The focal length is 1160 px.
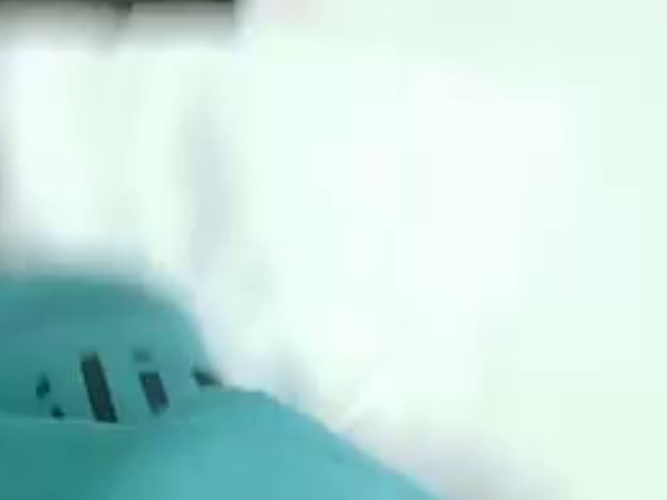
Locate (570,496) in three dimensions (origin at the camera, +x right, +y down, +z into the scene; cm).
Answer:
(5.8, 6.0, 27.7)

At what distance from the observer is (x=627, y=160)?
0.28 metres

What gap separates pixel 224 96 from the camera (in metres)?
0.28

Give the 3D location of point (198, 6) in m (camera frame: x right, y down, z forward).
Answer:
(-0.034, -0.061, 0.303)

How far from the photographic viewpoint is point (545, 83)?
0.940ft

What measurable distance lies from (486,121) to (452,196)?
0.77 inches

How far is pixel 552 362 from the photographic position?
0.922 ft

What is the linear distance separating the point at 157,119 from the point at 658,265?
0.12 meters

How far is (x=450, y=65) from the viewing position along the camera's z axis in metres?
0.29

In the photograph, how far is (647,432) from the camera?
0.899 ft

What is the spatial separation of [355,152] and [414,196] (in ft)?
0.06

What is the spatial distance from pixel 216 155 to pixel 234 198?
11mm

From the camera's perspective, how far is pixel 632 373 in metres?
0.28

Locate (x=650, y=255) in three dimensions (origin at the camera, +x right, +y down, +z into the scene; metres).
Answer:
(0.075, 0.001, 0.277)

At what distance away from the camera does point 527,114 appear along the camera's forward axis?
0.29m

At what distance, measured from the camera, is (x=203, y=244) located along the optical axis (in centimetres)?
27.6
